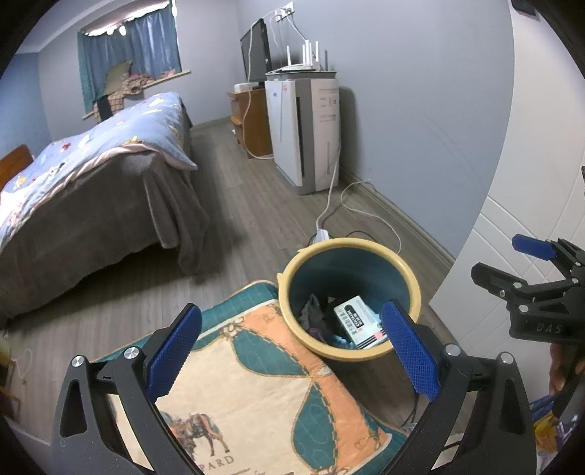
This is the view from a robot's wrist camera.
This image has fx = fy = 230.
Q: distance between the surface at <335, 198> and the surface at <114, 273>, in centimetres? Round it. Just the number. 114
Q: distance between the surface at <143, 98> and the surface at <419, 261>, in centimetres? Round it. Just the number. 335
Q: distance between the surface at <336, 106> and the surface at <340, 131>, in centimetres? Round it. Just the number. 17
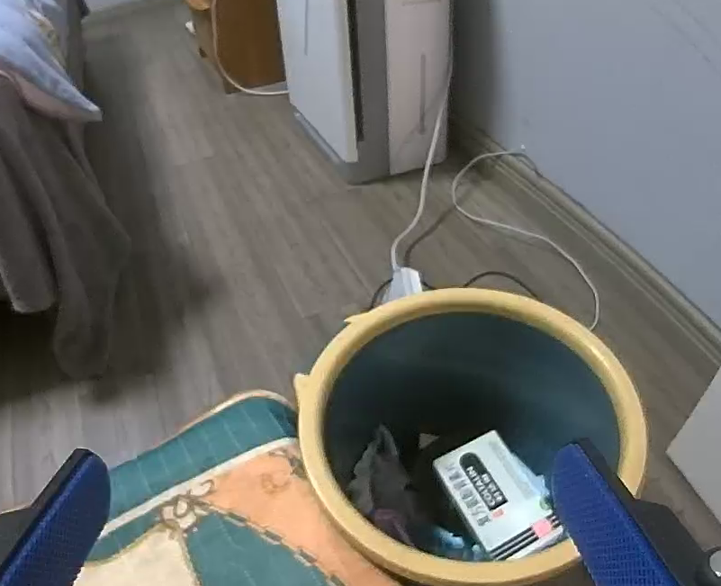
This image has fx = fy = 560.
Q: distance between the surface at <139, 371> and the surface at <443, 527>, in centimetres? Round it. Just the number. 50
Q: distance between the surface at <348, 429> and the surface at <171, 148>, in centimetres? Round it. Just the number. 106
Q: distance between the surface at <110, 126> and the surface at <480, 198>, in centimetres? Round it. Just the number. 108
